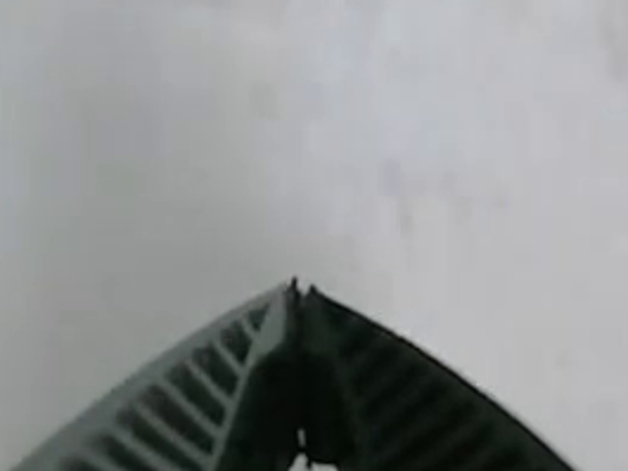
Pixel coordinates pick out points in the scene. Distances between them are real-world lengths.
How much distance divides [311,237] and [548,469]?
0.300ft

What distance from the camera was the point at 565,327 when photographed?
0.542 ft

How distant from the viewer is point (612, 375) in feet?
0.530

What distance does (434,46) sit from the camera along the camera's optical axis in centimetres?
18.0

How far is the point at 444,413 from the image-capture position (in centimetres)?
10.8

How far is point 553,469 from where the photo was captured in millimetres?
100

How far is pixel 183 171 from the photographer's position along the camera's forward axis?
19.9 centimetres

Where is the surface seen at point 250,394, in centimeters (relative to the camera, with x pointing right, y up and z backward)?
(-0.6, -1.6, -11.1)

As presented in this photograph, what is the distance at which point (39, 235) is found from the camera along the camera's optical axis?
0.212m

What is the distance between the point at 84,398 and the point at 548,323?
3.46 inches

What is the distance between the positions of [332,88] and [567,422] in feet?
0.225

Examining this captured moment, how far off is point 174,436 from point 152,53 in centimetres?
11.6

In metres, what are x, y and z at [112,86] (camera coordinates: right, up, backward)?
(-0.039, 0.029, -0.209)

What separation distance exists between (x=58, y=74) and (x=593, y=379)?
0.120 metres

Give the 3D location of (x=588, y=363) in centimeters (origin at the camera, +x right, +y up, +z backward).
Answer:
(4.2, -1.9, -16.3)

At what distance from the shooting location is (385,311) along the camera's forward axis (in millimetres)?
179

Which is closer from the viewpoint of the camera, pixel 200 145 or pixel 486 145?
pixel 486 145

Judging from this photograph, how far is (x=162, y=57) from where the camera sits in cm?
20.4
